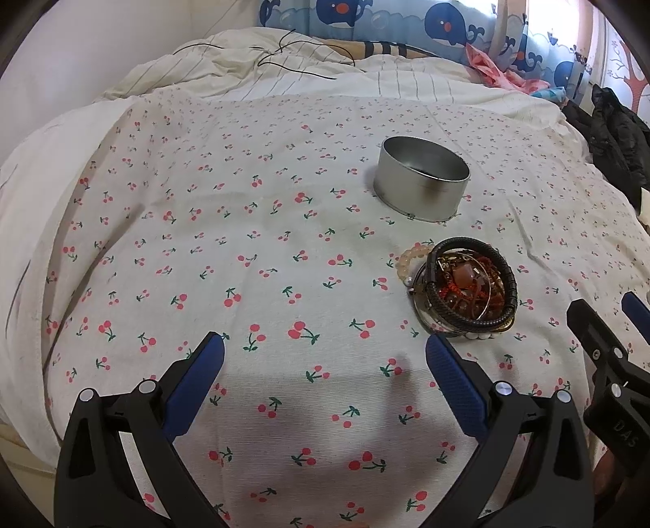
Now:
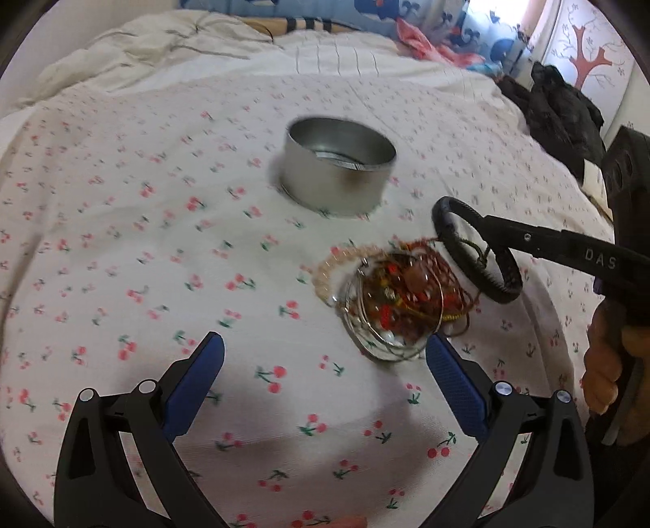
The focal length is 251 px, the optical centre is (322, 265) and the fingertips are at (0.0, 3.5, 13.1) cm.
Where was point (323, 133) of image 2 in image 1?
[410, 152]
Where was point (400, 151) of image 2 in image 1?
[473, 172]
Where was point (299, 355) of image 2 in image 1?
[382, 317]
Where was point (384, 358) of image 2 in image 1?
[445, 333]
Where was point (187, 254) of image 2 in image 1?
[294, 235]
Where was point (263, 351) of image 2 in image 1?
[356, 310]
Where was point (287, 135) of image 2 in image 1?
[380, 151]
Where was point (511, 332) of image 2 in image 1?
[557, 328]
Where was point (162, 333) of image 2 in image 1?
[269, 289]
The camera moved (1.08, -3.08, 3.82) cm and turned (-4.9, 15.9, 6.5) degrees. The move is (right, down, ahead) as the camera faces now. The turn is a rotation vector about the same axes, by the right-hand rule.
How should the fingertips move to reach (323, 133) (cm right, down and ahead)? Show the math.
Match in image 1: (410, 152)
Lens distortion: too large to triangulate
Depth ≈ 22.7 cm
Right of the camera ≈ 0.1 cm
Down from the camera ≈ -13.3 cm
Offset = (right, down, depth) - fingertips = (0.1, -13.3, 22.7) - (0.0, 3.5, 13.1) = (0.1, -16.8, 9.6) cm
If I closed now, would that point be between the fingertips? no
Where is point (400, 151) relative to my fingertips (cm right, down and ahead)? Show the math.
Match in image 1: (473, 172)
Lens distortion: too large to triangulate
Depth ≈ 27.7 cm
Right of the camera ≈ 9.6 cm
Down from the camera ≈ -14.1 cm
Offset = (right, down, depth) - fingertips = (9.6, -14.1, 27.7) - (0.0, 3.5, 13.1) = (9.6, -17.6, 14.6) cm
If I closed now, would that point be between the fingertips? no
